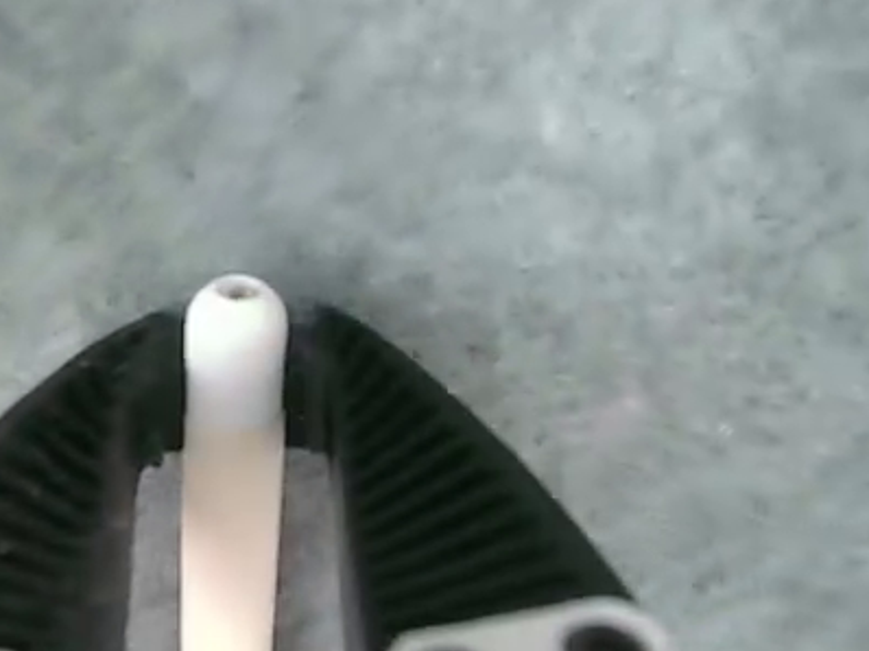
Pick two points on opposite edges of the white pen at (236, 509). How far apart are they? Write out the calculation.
Real size ≈ 1.2 cm
Endpoints: (182, 509), (280, 509)
Apparent size = 280 − 182 = 98 px
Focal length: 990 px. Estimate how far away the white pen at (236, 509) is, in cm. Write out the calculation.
Distance from the camera = focal length × real size / apparent size = 990 × 1.2 / 98 = 12.1 cm
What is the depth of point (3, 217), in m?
0.109
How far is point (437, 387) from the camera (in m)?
0.109
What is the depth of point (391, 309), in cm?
11.5
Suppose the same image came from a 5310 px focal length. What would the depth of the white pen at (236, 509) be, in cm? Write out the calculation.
Distance from the camera = focal length × real size / apparent size = 5310 × 1.2 / 98 = 65.0 cm
